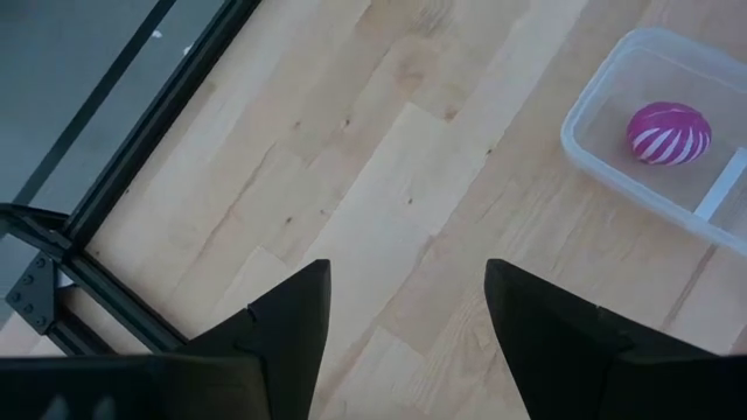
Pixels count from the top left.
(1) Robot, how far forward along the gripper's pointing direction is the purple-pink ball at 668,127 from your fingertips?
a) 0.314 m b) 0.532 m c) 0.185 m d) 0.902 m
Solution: c
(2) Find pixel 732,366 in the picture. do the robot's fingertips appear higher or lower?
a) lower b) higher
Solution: b
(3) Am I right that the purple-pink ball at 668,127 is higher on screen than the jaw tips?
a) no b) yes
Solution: b
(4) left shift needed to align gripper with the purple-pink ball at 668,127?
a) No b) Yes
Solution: a
